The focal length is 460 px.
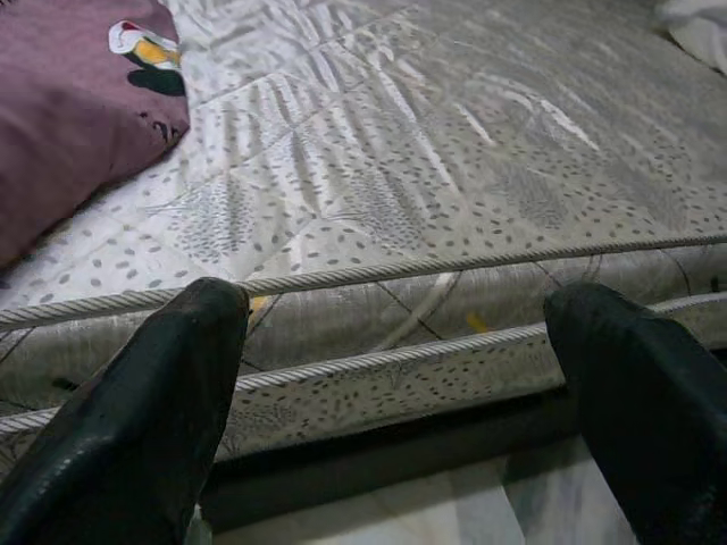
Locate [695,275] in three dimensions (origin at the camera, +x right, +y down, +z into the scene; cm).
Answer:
(33.0, 0.7, 45.8)

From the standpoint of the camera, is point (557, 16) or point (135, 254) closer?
point (135, 254)

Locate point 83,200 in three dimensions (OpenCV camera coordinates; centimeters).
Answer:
(-21.3, -5.1, 35.2)

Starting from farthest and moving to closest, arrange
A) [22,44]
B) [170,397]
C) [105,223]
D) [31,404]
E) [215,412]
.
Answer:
[22,44], [105,223], [31,404], [215,412], [170,397]

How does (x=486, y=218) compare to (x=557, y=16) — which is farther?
(x=557, y=16)

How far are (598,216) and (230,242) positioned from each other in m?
0.348

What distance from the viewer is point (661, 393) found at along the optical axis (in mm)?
67

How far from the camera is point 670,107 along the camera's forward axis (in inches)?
27.07

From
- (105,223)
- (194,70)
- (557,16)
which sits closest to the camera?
(105,223)

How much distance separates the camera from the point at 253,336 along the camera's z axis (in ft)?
1.054

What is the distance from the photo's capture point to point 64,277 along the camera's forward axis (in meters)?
0.302

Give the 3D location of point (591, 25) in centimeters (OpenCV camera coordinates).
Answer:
(45.7, -48.5, 92.5)

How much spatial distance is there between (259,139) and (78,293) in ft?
0.747

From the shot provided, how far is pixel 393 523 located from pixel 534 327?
1.229 feet

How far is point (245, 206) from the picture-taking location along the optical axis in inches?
15.02

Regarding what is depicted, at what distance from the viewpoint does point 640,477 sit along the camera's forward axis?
0.073 meters

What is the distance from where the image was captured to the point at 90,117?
14.51 inches

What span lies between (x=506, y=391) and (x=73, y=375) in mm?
400

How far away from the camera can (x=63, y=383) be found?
11.64 inches

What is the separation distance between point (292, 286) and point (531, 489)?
0.567 meters

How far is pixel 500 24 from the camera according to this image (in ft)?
2.704

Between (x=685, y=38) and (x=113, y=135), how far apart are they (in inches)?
41.33

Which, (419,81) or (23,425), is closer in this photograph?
(23,425)
